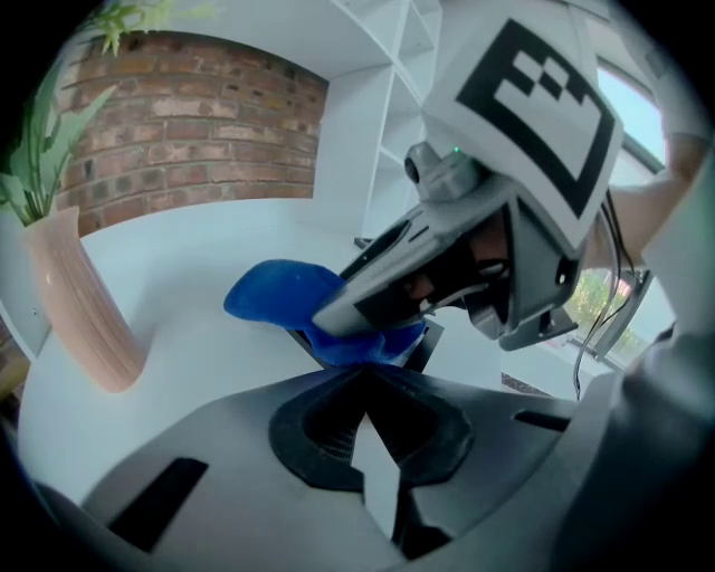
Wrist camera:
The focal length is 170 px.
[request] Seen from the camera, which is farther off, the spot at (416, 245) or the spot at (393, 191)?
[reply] The spot at (393, 191)
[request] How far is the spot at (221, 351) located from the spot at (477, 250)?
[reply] 195 millimeters
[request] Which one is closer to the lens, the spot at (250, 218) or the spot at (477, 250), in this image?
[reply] The spot at (477, 250)
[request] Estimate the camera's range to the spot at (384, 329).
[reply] 108 millimeters
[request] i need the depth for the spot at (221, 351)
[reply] 113 millimeters
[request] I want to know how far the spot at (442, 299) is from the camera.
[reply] 94 millimeters
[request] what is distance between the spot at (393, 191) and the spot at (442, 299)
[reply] 671 millimeters
